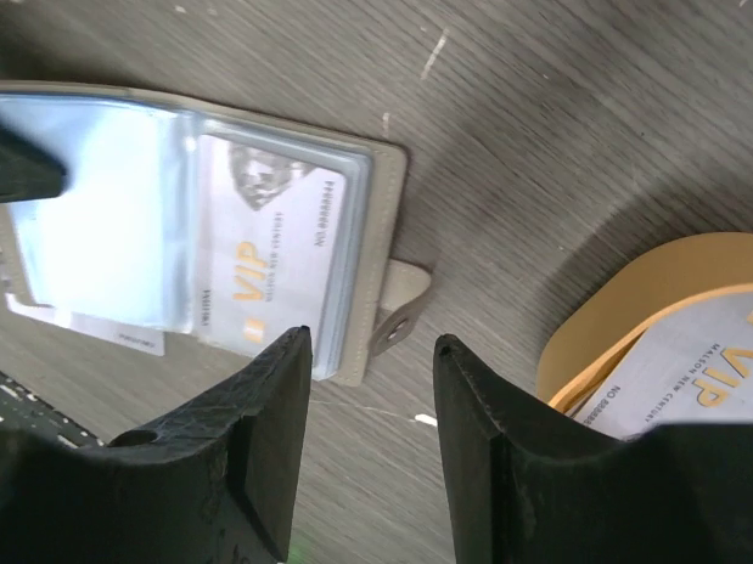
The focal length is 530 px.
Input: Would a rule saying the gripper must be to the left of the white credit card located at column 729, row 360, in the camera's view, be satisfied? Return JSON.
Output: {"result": "yes"}
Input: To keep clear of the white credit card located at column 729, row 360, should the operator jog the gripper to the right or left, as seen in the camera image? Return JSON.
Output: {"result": "left"}
